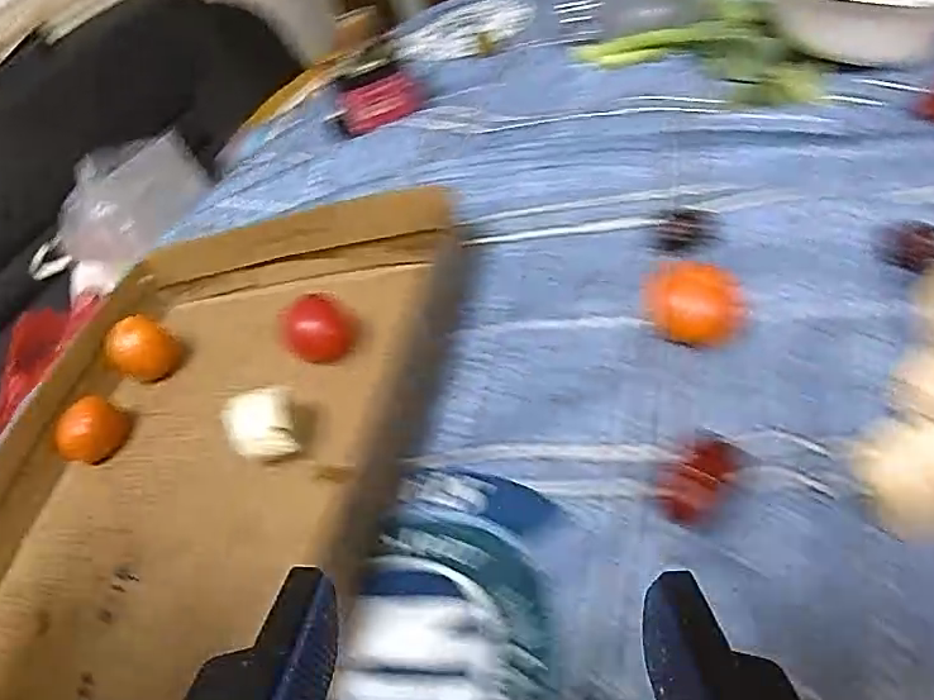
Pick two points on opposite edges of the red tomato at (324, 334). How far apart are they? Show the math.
Actual size ≈ 3.4 cm
Edges: (292, 302), (346, 356)
Apparent size = sqrt((346 - 292)^2 + (356 - 302)^2) = 76 px
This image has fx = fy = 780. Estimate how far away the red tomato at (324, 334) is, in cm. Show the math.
Distance from the camera = focal length * actual size / apparent size = 780 * 3.4 / 76 = 34.9 cm
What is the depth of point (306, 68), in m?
1.422
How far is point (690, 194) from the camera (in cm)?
35.4
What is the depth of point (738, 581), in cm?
20.8
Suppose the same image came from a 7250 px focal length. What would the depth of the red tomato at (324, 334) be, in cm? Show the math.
Distance from the camera = focal length * actual size / apparent size = 7250 * 3.4 / 76 = 324.3 cm
